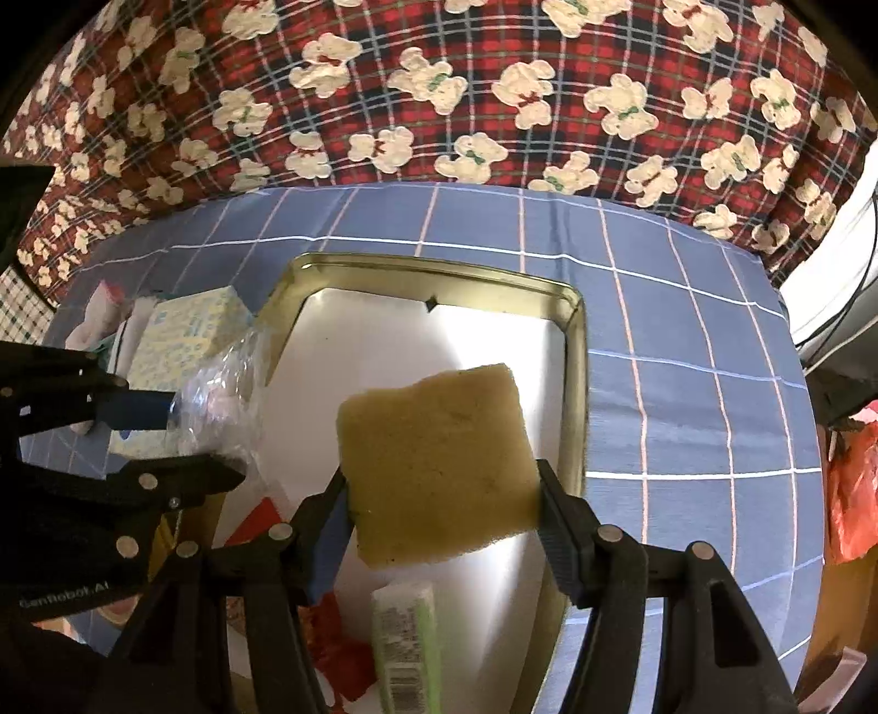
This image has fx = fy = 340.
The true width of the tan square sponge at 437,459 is fifty-eight millimetres.
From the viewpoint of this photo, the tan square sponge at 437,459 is one hundred two millimetres away.
